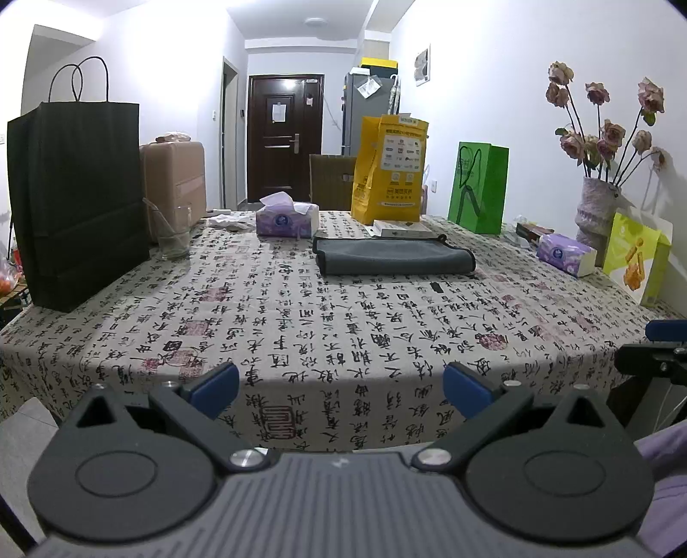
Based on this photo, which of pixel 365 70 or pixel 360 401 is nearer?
pixel 360 401

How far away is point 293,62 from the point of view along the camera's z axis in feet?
13.281

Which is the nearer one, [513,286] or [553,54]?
[513,286]

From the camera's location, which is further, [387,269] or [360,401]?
[387,269]

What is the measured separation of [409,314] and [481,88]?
1628 mm

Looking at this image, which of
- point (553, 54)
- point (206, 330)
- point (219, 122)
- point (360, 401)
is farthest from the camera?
point (219, 122)

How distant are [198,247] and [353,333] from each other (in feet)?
1.448

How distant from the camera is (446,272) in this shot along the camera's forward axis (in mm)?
567

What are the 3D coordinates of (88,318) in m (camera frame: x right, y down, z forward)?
(-0.372, 0.047, 0.361)

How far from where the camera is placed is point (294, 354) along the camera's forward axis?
0.340 metres

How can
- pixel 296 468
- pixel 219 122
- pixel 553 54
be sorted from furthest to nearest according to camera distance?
1. pixel 219 122
2. pixel 553 54
3. pixel 296 468

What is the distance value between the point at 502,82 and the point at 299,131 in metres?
3.944

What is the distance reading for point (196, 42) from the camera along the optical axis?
221.3 cm

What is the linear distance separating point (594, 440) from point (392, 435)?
12.56 inches

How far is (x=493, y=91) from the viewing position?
128.0 cm

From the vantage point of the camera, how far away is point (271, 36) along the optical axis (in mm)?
3560

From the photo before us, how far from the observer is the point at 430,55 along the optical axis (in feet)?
6.473

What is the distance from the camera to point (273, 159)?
185.05 inches

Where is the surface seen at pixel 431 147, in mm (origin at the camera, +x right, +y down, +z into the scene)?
(688, -1073, 2237)

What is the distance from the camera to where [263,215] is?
71.6cm

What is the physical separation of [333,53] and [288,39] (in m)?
0.742

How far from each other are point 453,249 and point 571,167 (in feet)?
2.405

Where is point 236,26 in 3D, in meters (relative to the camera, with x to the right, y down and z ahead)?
(-1.410, -3.467, 3.045)
